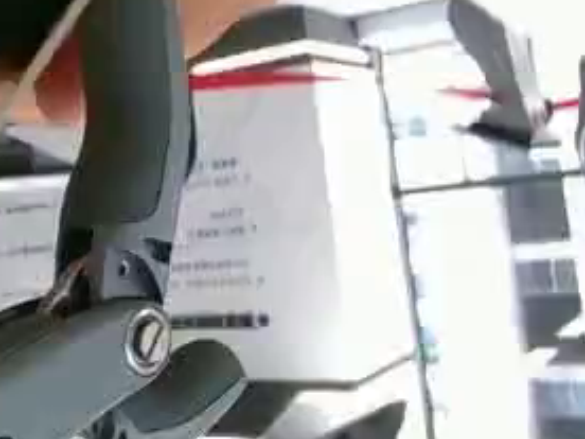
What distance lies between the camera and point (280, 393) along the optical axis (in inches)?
226.04

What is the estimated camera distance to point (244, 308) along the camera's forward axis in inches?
228.96

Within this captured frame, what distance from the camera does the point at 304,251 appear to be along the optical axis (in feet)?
18.61

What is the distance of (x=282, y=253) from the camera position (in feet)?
18.74
